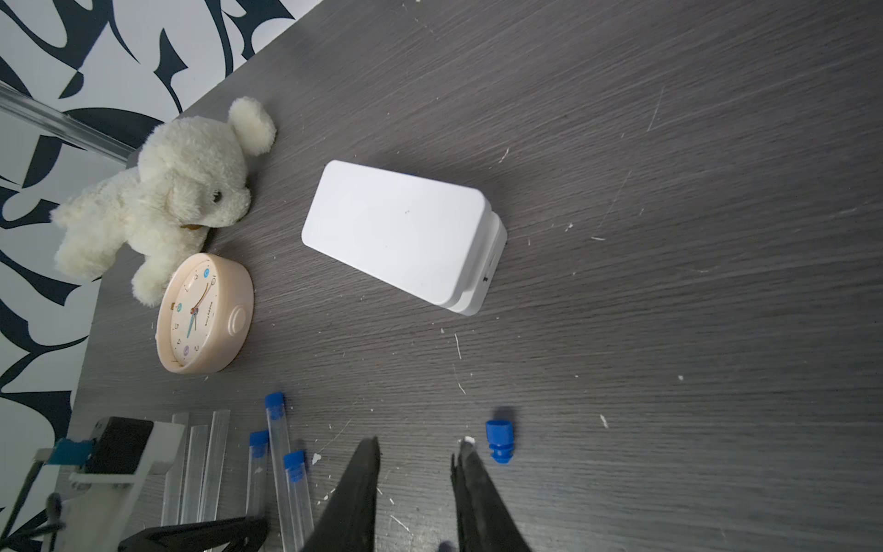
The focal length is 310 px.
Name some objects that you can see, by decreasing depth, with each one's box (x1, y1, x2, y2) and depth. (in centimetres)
1. round alarm clock: [155, 253, 254, 374], 32.3 cm
2. clear plastic tube: [198, 409, 231, 522], 32.2 cm
3. white stuffed animal: [51, 98, 276, 306], 30.9 cm
4. blue plastic cap: [249, 430, 269, 447], 28.5 cm
5. clear plastic tube: [246, 431, 269, 517], 28.4 cm
6. clear plastic tube: [265, 392, 302, 552], 27.5 cm
7. blue plastic cap: [283, 450, 305, 470], 26.1 cm
8. clear plastic tube: [284, 450, 313, 548], 25.4 cm
9. blue plastic cap: [486, 420, 514, 464], 18.3 cm
10. white rectangular box: [302, 161, 506, 315], 18.1 cm

